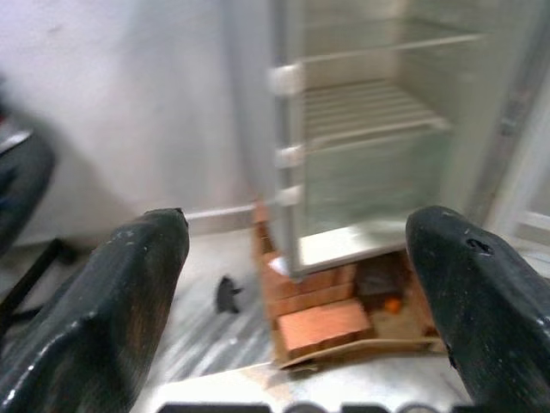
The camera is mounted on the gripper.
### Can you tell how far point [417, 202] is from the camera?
About 863 millimetres from the camera.

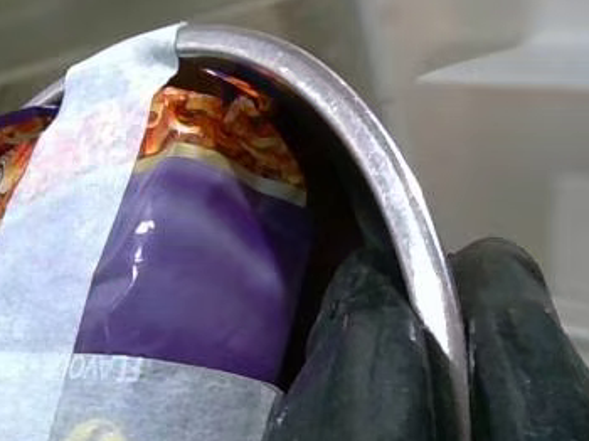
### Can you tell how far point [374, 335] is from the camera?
About 68 millimetres from the camera.

